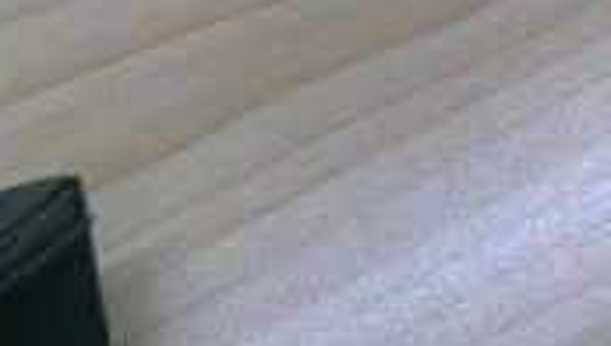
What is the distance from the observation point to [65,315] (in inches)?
3.26

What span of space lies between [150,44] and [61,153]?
0.02 meters

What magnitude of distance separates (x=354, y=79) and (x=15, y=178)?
0.05 meters

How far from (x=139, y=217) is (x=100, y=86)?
2.2cm

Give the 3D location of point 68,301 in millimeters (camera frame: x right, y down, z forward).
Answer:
(-24, 13, 83)

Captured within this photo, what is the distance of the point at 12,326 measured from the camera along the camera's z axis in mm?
74

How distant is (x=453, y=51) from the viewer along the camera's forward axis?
115 millimetres

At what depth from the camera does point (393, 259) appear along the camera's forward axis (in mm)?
102

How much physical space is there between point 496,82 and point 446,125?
0.034ft

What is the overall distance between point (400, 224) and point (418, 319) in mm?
14

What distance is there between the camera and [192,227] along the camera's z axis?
0.11 meters

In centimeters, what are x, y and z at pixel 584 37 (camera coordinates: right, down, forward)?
(4.3, -2.1, 11.3)

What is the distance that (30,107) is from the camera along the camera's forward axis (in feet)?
0.39

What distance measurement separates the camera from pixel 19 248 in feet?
0.25

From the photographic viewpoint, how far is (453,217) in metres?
0.10

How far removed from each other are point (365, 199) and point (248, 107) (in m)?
0.02

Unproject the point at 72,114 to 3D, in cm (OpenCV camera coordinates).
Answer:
(-3.3, -0.8, 11.8)

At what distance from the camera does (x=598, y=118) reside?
0.11m
